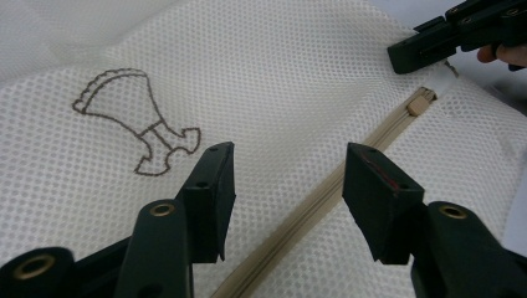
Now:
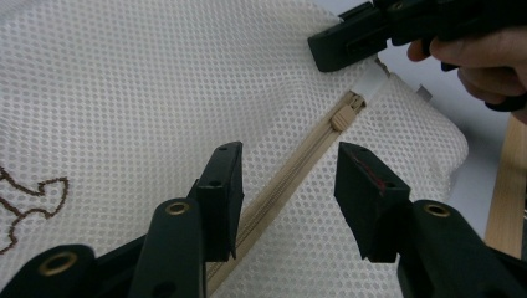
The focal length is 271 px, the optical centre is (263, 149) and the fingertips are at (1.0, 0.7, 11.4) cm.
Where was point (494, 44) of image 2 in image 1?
out of view
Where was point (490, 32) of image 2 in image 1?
out of view
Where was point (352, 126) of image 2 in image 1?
[426, 112]
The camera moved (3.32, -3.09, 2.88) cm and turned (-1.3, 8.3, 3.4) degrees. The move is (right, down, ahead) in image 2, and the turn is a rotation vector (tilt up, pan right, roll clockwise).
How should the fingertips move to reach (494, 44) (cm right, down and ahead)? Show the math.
Same point in image 1: out of view, so can't triangulate
Estimated depth ≈ 13.5 cm
Right of the camera = (x − centre x) × depth / focal length = (494 − 263) × 13.5 / 271 = 11.5 cm
Down from the camera = (y − centre y) × depth / focal length = (44 − 149) × 13.5 / 271 = -5.2 cm
Offset = (right, down, depth) − fingertips = (11.5, -5.2, 13.5) − (1.0, 0.7, 11.4) = (10.5, -5.9, 2.1) cm
Would closing now pinch that exact spot? no
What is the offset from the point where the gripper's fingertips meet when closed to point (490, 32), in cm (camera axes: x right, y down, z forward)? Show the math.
Same point in image 1: out of view, so can't triangulate
Estimated depth ≈ 13.6 cm
Right of the camera = (x − centre x) × depth / focal length = (490 − 263) × 13.6 / 271 = 11.4 cm
Down from the camera = (y − centre y) × depth / focal length = (32 − 149) × 13.6 / 271 = -5.9 cm
Offset = (right, down, depth) − fingertips = (11.4, -5.9, 13.6) − (1.0, 0.7, 11.4) = (10.4, -6.6, 2.2) cm
Would closing now pinch that exact spot? no
